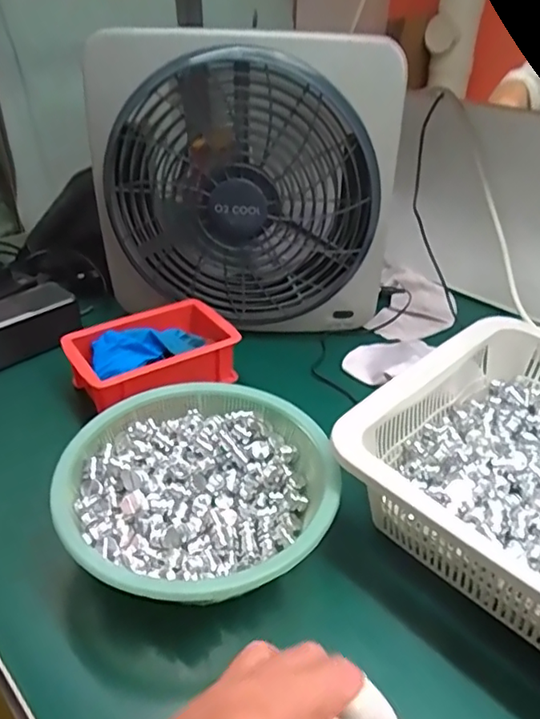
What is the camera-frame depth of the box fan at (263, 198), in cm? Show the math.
Edge pixels: (93, 180), (394, 180)
Physical size parallel to the image plane ≈ 30.7 cm
Apparent size = 394 - 93 = 301 px
Focal length ≈ 570 px
Distance from the camera = focal length × physical size / apparent size = 570 × 30.7 / 301 = 58.1 cm
